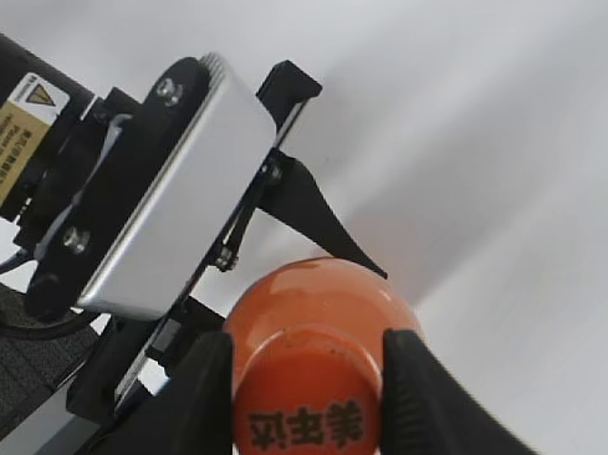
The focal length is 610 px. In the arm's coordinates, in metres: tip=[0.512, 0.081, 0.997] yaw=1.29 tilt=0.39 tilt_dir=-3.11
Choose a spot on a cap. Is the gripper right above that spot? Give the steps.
Cap: pixel (307, 440)
Going straight down, the gripper lands at: (310, 379)
Gap right in the image ≈ 0.001 m
Gap up in the image ≈ -0.009 m
Image right, in the arm's axes = (cos(yaw), sin(yaw)) = (cos(1.29), sin(1.29)) = (0.277, 0.961)
Image up, in the arm's axes = (-sin(yaw), cos(yaw)) = (-0.961, 0.277)
Move = gap right × image right + gap up × image up = 0.001 × (0.277, 0.961) + (-0.009) × (-0.961, 0.277) = (0.009, -0.002) m
Target = tip + move = (0.512, 0.081) + (0.009, -0.002) = (0.521, 0.079) m
Distance to move = √(0.009² + (-0.002)²) = 0.009 m
Lined up (within 0.02 m)? 0.009 < 0.02, so yes
